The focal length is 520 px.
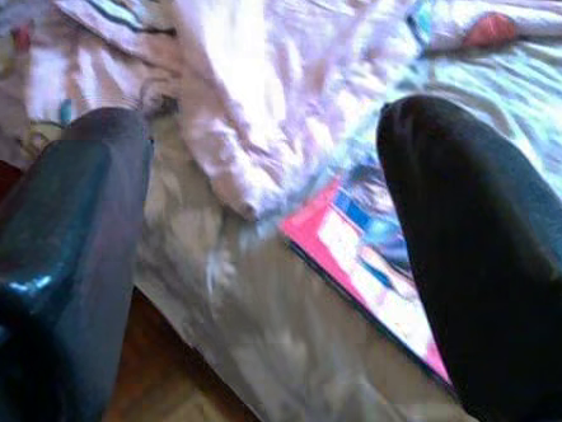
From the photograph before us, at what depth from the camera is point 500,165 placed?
0.07 meters

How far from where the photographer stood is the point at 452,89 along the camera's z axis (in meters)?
0.55

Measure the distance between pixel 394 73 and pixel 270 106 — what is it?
5.62 inches

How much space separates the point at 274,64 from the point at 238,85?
2.19 inches

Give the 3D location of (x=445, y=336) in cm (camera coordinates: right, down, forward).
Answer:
(2.6, 1.9, 8.2)

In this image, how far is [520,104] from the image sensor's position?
537mm

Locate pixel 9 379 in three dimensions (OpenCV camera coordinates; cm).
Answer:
(-3.3, 2.0, 6.2)

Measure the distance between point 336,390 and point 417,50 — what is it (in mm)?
361

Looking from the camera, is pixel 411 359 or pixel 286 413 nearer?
pixel 411 359

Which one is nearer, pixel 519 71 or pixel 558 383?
pixel 558 383

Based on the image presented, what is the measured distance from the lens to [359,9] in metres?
0.55

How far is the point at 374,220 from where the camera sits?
0.44m

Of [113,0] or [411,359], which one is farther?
[113,0]

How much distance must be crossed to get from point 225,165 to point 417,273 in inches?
14.90

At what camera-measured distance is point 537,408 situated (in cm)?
7.4

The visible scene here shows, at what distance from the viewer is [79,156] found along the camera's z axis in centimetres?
7.0

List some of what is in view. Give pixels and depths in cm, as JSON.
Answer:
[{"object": "colourful comic book", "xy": [365, 257], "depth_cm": 42.1}]

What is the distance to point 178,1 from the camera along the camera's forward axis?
0.54m
